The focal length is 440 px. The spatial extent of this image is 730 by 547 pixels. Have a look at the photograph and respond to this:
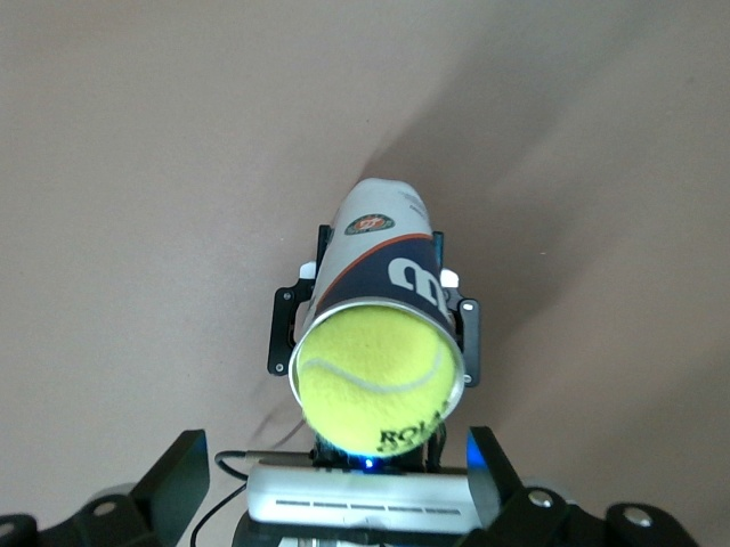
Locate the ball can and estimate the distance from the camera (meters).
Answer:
(383,263), 0.200 meters

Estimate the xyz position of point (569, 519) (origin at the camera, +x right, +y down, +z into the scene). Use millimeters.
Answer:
(46, 55, 99)

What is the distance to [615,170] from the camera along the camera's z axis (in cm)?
34.5

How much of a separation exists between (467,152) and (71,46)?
1.008ft

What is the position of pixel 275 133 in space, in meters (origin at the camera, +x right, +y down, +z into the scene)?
(-0.072, -0.111, 0.346)

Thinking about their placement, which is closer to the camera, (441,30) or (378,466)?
(378,466)

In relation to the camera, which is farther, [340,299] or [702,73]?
[702,73]

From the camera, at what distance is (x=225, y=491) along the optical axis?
50.6 cm

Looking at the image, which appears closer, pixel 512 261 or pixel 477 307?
pixel 477 307

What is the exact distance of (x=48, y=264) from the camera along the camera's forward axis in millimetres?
407

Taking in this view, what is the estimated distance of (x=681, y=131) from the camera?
330mm

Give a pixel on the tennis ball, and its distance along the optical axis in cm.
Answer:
(376,393), 16.8 cm

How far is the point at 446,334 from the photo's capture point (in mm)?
173

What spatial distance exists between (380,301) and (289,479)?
0.330 ft

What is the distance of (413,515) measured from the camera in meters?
0.201

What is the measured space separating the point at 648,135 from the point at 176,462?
14.74 inches

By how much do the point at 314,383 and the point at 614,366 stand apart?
370 millimetres

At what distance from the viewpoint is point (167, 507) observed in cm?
11.9

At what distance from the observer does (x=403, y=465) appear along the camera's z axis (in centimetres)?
22.6
